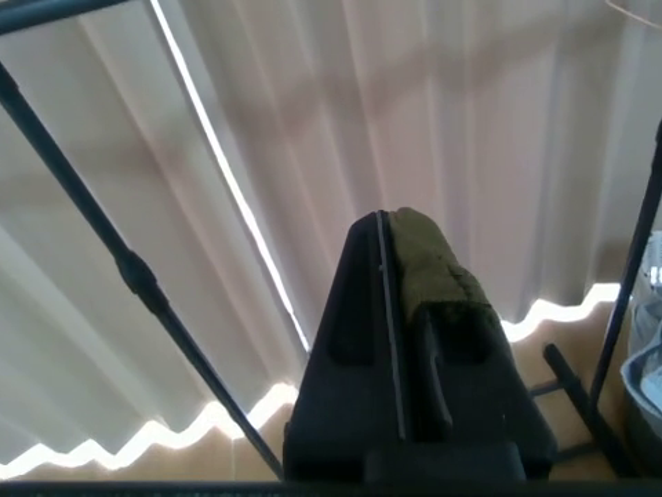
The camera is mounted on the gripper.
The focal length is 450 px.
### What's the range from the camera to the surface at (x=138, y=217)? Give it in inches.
30.0

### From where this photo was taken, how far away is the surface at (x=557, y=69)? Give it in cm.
71.4

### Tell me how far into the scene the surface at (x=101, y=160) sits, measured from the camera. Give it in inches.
27.2

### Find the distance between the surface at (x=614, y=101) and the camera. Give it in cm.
77.1

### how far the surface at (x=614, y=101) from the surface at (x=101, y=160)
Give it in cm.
87.2

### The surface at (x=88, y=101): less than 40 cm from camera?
No.

